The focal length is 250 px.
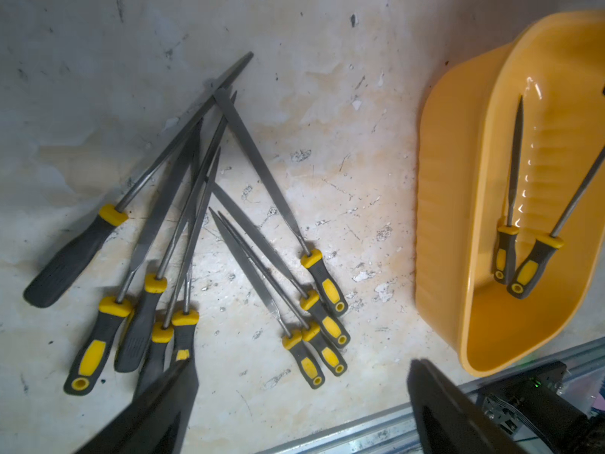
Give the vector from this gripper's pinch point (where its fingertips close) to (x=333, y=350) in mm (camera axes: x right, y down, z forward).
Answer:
(25, 51, 127)

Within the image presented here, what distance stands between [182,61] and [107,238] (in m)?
0.11

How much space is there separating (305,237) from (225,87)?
108 mm

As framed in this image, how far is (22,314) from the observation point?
15.3cm

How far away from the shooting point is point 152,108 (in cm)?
14.5

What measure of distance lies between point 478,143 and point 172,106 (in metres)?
0.18

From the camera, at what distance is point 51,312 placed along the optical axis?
0.515 feet

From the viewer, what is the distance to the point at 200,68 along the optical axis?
0.15m

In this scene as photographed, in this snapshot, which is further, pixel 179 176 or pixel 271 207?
pixel 271 207

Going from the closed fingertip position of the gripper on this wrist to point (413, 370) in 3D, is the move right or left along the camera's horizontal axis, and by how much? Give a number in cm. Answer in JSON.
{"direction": "right", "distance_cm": 3.9}

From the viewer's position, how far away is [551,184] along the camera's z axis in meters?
0.24

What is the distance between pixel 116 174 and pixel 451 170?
0.688 feet

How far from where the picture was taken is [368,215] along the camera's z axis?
210mm

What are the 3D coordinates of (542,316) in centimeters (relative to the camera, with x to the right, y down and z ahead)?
(24.2, 8.5, 24.8)

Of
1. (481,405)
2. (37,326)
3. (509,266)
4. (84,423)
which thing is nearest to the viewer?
(37,326)

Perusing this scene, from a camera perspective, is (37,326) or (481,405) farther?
(481,405)

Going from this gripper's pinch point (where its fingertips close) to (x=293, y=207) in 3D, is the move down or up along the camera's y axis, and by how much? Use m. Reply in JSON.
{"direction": "up", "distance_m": 0.064}

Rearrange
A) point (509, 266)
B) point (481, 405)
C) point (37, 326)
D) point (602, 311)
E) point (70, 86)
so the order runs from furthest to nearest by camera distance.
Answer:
point (602, 311)
point (481, 405)
point (509, 266)
point (37, 326)
point (70, 86)

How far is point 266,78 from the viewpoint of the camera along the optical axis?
6.24 inches

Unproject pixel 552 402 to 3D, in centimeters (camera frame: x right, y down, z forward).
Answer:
(34.8, 22.8, 34.1)

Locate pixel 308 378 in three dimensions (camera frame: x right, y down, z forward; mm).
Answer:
(6, 124, 221)

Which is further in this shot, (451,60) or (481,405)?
(481,405)

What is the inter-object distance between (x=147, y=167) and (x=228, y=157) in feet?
0.15

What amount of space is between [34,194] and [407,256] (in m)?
0.26

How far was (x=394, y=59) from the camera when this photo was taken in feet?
0.59

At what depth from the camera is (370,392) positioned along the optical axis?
27.3cm

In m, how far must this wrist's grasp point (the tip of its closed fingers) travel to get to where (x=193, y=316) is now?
0.11
